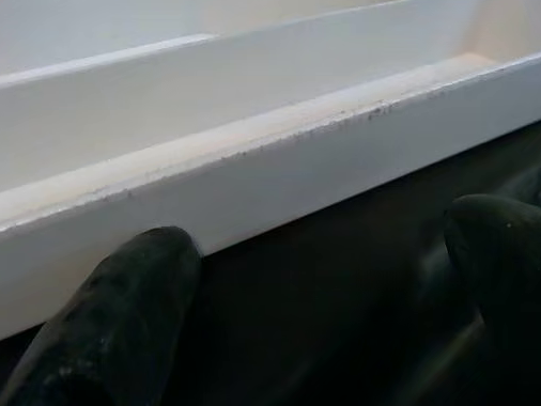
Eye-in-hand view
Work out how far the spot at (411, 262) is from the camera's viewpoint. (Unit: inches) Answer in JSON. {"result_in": 4.6}
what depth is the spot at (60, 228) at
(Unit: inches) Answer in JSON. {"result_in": 3.1}
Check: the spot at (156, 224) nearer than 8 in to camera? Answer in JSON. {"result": true}
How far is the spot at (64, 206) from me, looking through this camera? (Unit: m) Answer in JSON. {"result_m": 0.079}
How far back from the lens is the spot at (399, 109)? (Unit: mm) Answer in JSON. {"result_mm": 107}
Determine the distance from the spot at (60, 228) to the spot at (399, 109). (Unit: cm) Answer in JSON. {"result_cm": 8.1}
